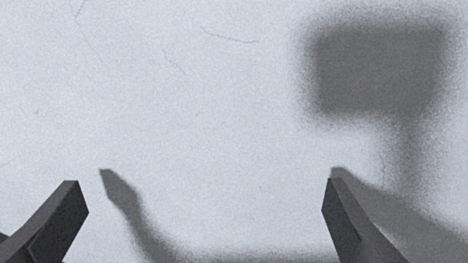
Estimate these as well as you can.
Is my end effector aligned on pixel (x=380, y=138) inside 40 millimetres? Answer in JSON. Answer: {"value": false}
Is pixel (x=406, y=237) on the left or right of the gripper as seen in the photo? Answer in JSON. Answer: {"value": "right"}
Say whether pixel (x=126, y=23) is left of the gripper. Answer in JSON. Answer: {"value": true}
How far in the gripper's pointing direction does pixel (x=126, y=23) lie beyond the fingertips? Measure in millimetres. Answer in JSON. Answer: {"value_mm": 15}
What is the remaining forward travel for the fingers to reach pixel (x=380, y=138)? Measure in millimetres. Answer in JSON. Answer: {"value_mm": 16}
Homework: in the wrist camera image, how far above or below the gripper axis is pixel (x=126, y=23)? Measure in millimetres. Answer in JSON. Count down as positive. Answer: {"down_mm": -62}
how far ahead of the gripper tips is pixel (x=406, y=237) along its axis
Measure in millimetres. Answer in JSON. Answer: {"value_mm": 17}
